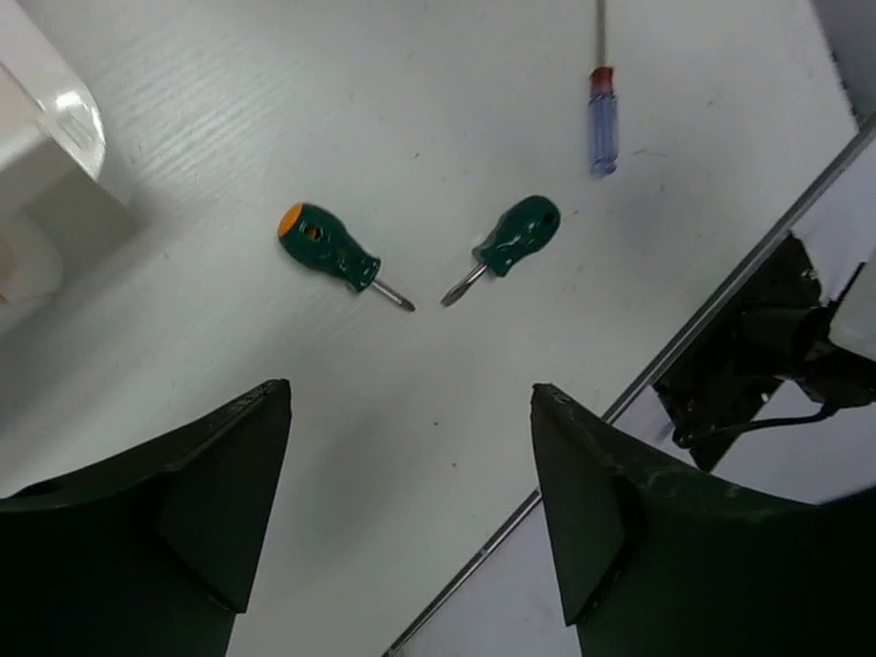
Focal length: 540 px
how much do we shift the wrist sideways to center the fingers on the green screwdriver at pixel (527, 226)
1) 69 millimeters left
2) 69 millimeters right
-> 2
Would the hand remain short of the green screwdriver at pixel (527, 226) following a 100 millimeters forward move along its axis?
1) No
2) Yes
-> 2
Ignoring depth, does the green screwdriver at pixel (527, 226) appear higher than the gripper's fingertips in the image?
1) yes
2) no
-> 1
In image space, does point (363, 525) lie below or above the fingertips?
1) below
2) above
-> 1
